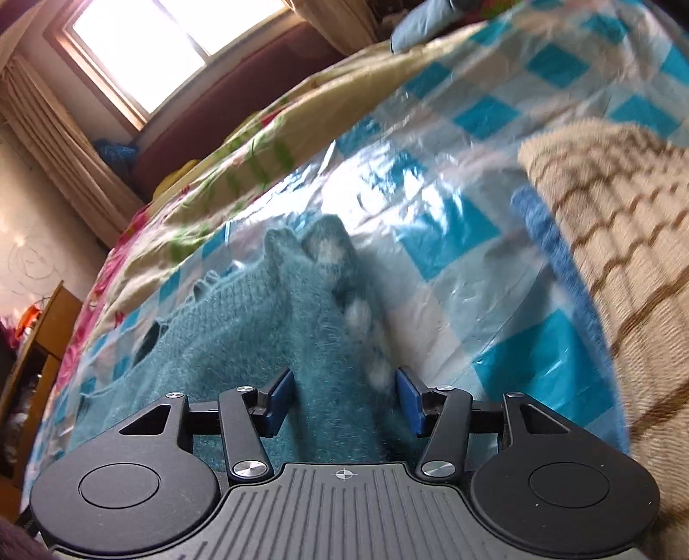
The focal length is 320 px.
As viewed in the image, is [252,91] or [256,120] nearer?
[256,120]

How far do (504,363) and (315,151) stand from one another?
387 mm

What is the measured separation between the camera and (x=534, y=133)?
0.209 meters

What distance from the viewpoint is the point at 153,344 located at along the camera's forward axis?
0.335 meters

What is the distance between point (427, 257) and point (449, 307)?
0.135ft

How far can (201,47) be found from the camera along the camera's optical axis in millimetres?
1511

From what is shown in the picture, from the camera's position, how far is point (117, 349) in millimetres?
414

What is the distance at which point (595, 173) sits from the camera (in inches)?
4.12

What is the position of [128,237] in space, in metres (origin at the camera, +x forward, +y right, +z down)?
(1.079, -0.891, -0.252)

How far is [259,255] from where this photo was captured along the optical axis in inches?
12.59

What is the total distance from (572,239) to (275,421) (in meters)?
0.134

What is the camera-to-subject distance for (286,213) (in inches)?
13.32

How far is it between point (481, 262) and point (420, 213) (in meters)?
0.068

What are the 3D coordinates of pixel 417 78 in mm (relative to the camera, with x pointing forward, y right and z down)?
(313, 85, -264)

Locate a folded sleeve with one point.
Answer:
[332,302]

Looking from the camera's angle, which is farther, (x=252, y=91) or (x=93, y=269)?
(x=93, y=269)

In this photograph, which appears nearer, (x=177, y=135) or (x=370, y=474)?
(x=370, y=474)

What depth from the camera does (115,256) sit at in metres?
1.034
